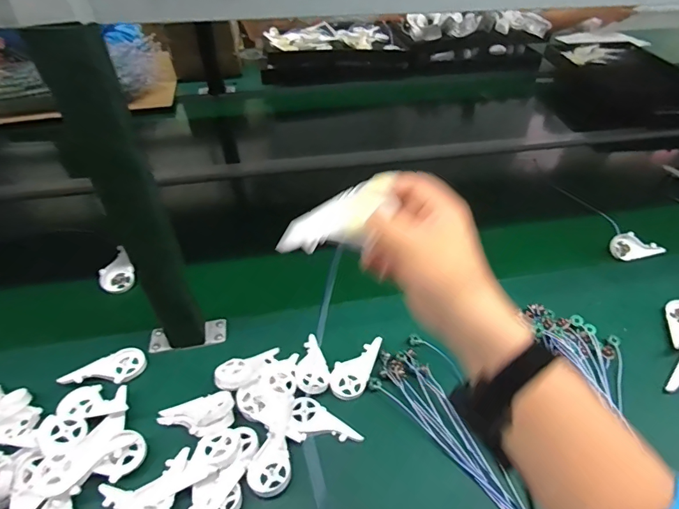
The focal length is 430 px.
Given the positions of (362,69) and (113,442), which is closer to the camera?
(113,442)

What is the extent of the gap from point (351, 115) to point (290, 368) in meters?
1.082

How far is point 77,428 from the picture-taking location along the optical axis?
1.597 ft

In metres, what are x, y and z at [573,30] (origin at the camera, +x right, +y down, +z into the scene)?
(0.991, -0.946, 1.760)

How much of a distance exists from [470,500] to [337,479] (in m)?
0.177

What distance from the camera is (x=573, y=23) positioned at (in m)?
1.755

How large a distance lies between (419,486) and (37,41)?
0.608 meters

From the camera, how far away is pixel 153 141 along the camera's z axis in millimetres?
1287

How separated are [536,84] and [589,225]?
870 millimetres

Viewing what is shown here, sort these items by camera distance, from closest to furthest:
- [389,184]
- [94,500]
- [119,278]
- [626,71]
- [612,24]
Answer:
[389,184] → [94,500] → [119,278] → [626,71] → [612,24]

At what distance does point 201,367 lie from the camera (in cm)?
57.6

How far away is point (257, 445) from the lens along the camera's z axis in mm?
483

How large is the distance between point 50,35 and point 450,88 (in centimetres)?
129.5

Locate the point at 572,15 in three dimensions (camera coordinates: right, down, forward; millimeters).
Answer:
(976, -998, 1740)

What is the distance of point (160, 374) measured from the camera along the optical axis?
56.9cm

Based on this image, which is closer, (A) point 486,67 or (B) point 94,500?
(B) point 94,500

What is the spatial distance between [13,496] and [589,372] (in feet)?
2.200

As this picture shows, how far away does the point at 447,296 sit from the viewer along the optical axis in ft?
0.969

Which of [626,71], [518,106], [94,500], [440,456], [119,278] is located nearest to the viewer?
[94,500]

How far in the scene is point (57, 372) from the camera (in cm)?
55.1

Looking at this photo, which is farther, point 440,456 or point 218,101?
point 218,101

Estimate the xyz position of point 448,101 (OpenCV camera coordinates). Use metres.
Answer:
(0.375, -0.525, 1.447)

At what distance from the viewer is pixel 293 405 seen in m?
0.514
